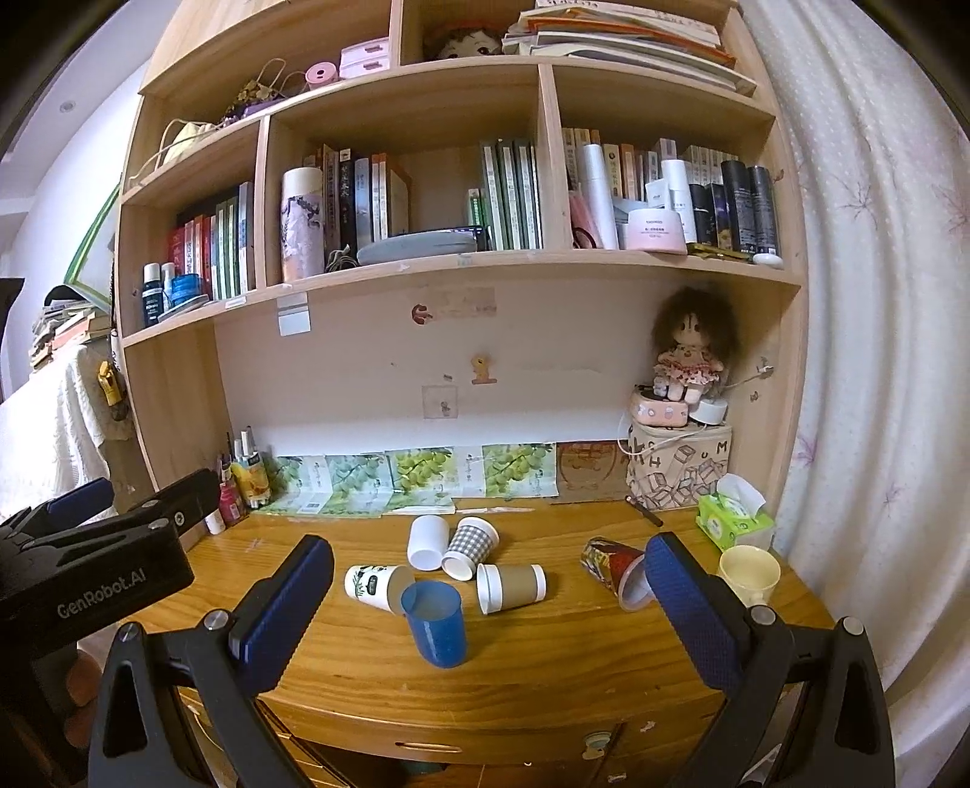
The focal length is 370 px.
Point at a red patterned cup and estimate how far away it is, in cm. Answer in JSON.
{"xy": [616, 571], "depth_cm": 44.3}
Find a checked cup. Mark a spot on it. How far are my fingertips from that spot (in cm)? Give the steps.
Where the fingertips would meet: at (494, 531), depth ~ 12.9 cm
Checked cup: at (468, 547), depth ~ 53.4 cm
Ahead = object depth - fingertip depth = 53.4 - 12.9 = 40.5 cm
Right of the fingertips ~ -3.4 cm
Down from the fingertips ~ 14.0 cm
Total distance = sqrt(ahead**2 + right**2 + down**2) = sqrt(40.5**2 + (-3.4)**2 + 14.0**2) = 43.0 cm
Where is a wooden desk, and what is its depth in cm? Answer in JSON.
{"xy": [546, 655], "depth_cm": 39.1}
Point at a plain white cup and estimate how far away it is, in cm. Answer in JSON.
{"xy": [426, 541], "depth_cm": 55.7}
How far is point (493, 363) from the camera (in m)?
0.73
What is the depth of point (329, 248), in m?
0.48
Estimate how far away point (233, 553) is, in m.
0.58
